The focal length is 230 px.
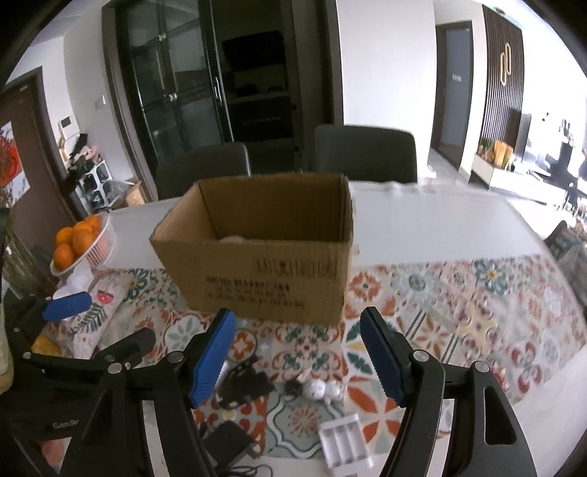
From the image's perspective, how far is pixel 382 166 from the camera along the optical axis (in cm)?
69.0

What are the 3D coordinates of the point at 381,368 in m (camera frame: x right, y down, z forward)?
(0.032, 0.044, 0.073)

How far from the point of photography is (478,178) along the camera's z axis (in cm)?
184.8

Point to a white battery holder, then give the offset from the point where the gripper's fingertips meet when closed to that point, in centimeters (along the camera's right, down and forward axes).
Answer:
(345, 444), offset (5.3, 17.8, 5.1)

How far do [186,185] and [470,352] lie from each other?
0.84 meters

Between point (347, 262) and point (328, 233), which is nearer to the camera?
point (347, 262)

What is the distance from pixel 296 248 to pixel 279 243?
0.02m

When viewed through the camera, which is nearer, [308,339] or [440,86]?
[308,339]

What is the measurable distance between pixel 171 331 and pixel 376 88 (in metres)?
1.44

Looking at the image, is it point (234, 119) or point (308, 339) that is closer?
point (308, 339)

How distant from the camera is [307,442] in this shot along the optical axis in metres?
0.19

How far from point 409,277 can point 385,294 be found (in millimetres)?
60

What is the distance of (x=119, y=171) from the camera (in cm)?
136.3

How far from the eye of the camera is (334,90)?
1023 mm

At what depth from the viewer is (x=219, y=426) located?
18.8cm

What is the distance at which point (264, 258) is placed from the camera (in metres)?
0.21

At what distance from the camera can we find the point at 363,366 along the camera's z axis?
0.26 metres

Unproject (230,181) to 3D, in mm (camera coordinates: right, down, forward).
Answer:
(-98, -105, 315)
